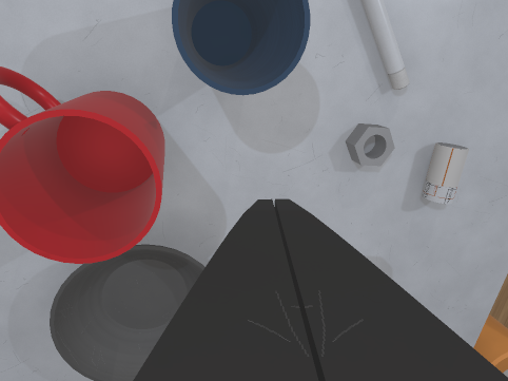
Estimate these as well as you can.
1. As viewed from the wrist camera, by how much is the cup near column 240, row 30 above or below the gripper's line?
A. down by 7 centimeters
B. up by 7 centimeters
B.
2. Which side would I find the battery near column 445, row 172 on relative to my fingers, left or right?
A. right
B. left
A.
3. how far do I still have to push forward to be even with the mug near column 73, row 170
A. 25 centimeters
B. 9 centimeters
C. 15 centimeters
D. 41 centimeters
C.
4. State whether the nut near column 378, row 148 appears left or right of the gripper.
A. left
B. right
B.
5. Along the gripper frame's vertical axis, how far is the bowl near column 119, row 309 from where the gripper points?
A. down by 16 centimeters
B. up by 16 centimeters
A.
